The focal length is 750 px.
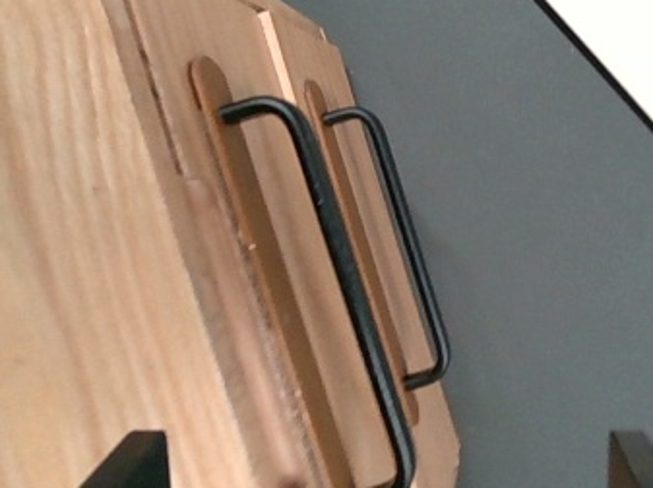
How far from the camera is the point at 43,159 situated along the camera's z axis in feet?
0.819

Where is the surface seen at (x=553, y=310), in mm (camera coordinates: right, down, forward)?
(169, 50, 543)

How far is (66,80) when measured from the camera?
0.798 ft

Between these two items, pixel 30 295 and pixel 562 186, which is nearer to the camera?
pixel 30 295

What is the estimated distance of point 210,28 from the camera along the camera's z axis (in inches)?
12.42

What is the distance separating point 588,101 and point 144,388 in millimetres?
389

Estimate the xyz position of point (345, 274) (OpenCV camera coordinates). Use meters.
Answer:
(0.008, 0.011, 0.288)

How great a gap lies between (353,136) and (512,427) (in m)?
0.257

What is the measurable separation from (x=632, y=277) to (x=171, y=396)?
15.30 inches

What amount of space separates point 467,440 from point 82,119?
1.394 feet

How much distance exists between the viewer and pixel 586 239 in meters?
0.529

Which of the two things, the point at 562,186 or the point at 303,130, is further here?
the point at 562,186

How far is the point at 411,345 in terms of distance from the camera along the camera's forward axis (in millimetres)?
474

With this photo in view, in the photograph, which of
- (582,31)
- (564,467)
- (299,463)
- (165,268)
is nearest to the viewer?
(165,268)

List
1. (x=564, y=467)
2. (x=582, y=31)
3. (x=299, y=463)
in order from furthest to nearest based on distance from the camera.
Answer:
(x=564, y=467)
(x=582, y=31)
(x=299, y=463)

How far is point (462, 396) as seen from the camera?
0.571 m

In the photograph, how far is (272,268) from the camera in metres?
0.291

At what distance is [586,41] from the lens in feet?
1.655

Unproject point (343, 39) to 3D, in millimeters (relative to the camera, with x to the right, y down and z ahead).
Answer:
(13, -153, 552)

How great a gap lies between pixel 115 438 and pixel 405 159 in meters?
0.348

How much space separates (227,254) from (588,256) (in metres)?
0.346

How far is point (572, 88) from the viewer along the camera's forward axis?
1.691ft

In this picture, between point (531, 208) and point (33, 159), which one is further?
point (531, 208)
